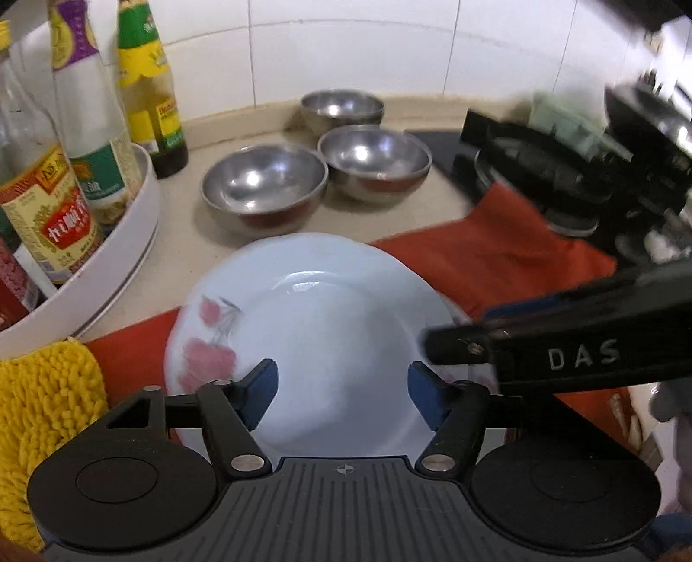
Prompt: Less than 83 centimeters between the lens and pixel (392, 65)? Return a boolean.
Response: true

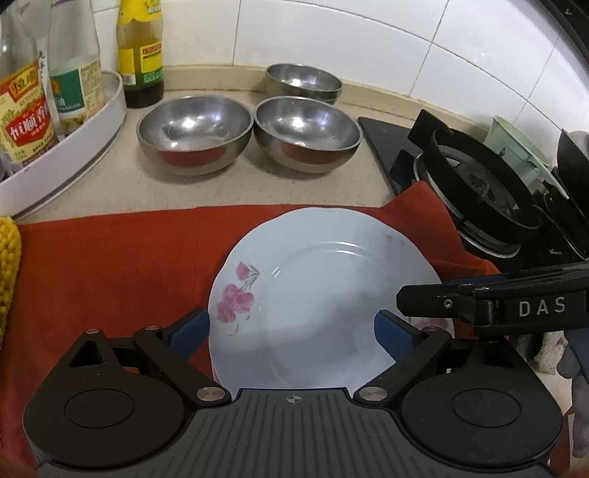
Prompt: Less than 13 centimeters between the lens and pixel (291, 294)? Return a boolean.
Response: false

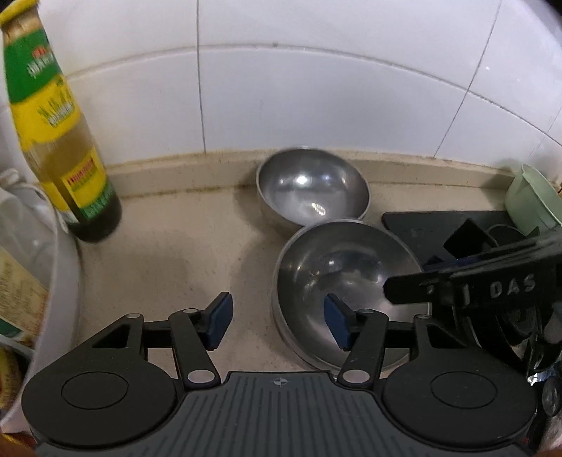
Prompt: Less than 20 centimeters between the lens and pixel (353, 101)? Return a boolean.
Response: false

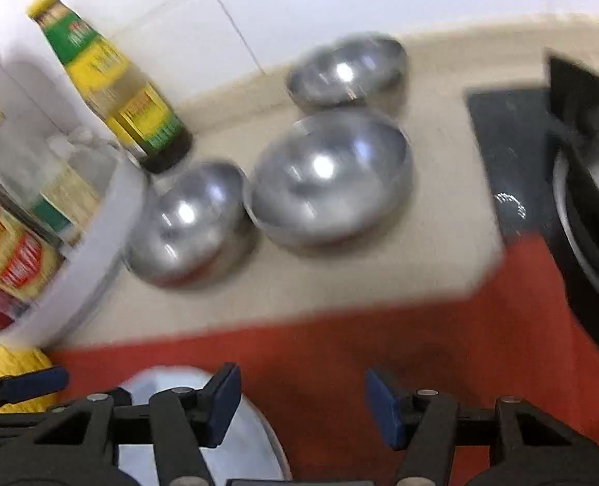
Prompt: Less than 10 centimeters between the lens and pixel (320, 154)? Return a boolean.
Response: false

